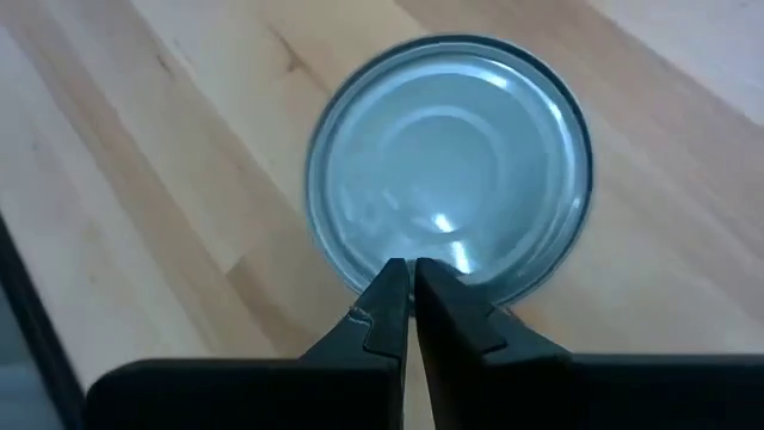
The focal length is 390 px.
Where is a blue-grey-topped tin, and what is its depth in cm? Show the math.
Pixel: (449, 166)
Endpoints: (308, 154), (591, 179)
Size in pixels = sqrt((591 - 308)^2 + (179 - 154)^2) = 284 px
True size: about 8.9 cm
Distance = focal length * true size / size in pixels = 390 * 8.9 / 284 = 12.2 cm
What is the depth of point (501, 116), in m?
0.12
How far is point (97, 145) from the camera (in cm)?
20.6
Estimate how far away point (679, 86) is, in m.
0.13
